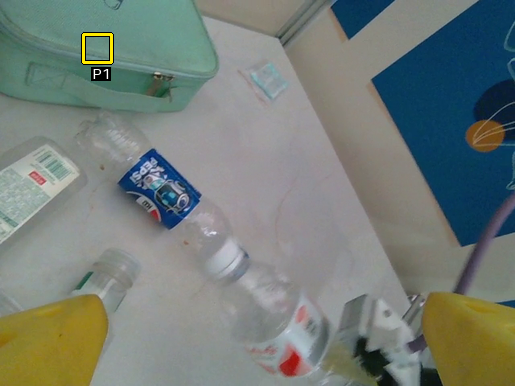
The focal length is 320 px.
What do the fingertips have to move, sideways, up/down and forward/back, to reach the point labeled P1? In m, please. 0.166 m left, 0.066 m up, 0.278 m forward
